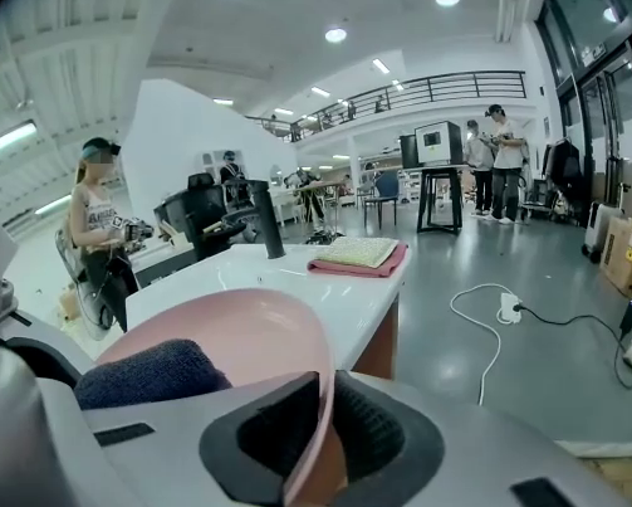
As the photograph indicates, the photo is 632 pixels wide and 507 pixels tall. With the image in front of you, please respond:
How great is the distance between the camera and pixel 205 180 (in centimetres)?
210.4

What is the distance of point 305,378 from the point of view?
0.291 ft

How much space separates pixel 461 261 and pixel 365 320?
60.79 inches

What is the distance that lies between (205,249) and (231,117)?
3057 millimetres

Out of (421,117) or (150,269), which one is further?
(421,117)

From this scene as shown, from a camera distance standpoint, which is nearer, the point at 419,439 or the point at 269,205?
the point at 419,439

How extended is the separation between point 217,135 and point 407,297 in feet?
13.103

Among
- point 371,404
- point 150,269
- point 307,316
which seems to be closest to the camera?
point 371,404

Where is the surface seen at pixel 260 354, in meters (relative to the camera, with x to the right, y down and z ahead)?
(-0.050, 0.088, 0.151)

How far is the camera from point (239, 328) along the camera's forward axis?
0.180 m

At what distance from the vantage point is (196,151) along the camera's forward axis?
280.1 cm

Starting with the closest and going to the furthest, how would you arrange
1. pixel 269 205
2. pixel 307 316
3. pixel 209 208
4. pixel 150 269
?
pixel 307 316
pixel 269 205
pixel 150 269
pixel 209 208

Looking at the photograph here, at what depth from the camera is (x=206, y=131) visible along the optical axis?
293.1cm

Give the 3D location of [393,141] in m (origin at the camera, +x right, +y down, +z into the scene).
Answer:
(1.994, -2.997, 4.523)

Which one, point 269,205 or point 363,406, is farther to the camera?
point 269,205

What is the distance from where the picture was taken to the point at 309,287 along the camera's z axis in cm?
28.2

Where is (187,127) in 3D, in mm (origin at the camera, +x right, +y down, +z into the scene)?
(-2128, -2148, 2635)

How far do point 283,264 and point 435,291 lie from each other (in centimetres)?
99.7

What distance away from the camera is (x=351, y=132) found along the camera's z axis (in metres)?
4.759

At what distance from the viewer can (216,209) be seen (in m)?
2.213

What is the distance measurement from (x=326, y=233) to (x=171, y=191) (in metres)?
2.428

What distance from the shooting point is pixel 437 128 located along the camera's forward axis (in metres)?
1.634

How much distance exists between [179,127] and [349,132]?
4.006 m
